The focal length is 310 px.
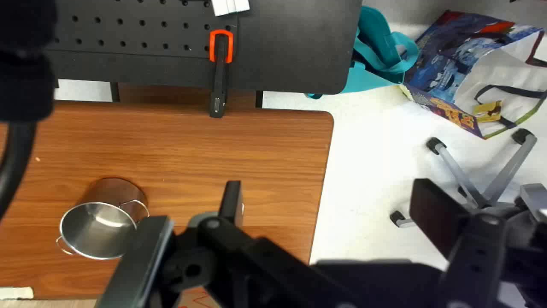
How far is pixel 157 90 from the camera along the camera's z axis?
18.56 inches

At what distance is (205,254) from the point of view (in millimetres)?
104

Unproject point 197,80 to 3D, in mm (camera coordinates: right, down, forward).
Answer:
(-100, -98, 412)

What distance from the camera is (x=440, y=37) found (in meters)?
0.98

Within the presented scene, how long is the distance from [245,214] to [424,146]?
3.531 ft

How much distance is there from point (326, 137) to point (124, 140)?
11.04 inches

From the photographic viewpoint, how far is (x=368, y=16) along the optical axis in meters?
0.82

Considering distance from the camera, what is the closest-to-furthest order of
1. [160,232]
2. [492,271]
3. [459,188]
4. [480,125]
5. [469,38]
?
[492,271] < [160,232] < [469,38] < [480,125] < [459,188]

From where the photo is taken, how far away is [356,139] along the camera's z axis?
50.38 inches

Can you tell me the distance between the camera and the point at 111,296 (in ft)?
0.26

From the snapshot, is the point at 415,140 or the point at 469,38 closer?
the point at 469,38

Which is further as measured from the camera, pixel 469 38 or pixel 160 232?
pixel 469 38

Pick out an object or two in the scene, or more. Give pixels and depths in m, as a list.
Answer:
- tabletop [265, 149]: 0.454 m

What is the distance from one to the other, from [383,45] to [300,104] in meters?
0.40

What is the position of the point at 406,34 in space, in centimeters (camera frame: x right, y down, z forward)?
(45.3, -41.4, 107.5)

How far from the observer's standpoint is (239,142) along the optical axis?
445mm

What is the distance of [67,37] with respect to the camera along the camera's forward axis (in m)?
0.37

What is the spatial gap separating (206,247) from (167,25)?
13.58 inches
